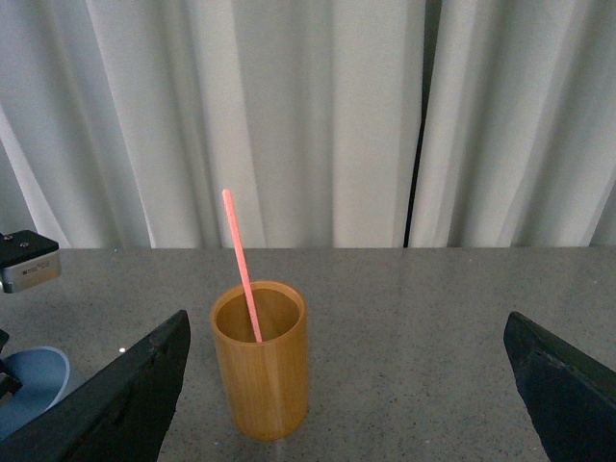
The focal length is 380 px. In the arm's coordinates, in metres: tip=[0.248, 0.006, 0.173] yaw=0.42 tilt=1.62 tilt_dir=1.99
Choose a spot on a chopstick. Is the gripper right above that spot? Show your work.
Chopstick: at (241, 266)
Going straight down, the gripper lands: below the picture
Offset right in the picture ≈ -0.072 m
Offset up in the picture ≈ 0.212 m
Picture right, in the arm's axes = (cos(yaw), sin(yaw)) = (cos(0.42), sin(0.42)) = (0.913, 0.408)
Picture up, in the arm's axes = (-sin(yaw), cos(yaw)) = (-0.408, 0.913)
Move = offset right * picture right + offset up * picture up = -0.072 * (0.913, 0.408) + 0.212 * (-0.408, 0.913) = (-0.152, 0.164) m
New position = tip + move = (0.248, 0.006) + (-0.152, 0.164) = (0.096, 0.170) m
Distance to move = sqrt((-0.152)^2 + 0.164^2) = 0.224 m
Lined up (within 0.02 m)? 0.224 >= 0.02, so no
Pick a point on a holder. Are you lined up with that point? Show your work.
Holder: at (263, 371)
Going straight down, the gripper lands: below the picture
Offset right in the picture ≈ -0.048 m
Offset up in the picture ≈ 0.140 m
Picture right, in the arm's axes = (cos(yaw), sin(yaw)) = (cos(0.42), sin(0.42)) = (0.913, 0.408)
Picture up, in the arm's axes = (-sin(yaw), cos(yaw)) = (-0.408, 0.913)
Move = offset right * picture right + offset up * picture up = -0.048 * (0.913, 0.408) + 0.140 * (-0.408, 0.913) = (-0.101, 0.108) m
New position = tip + move = (0.248, 0.006) + (-0.101, 0.108) = (0.147, 0.114) m
Distance to move = sqrt((-0.101)^2 + 0.108^2) = 0.148 m
Lined up (within 0.02 m)? 0.148 >= 0.02, so no
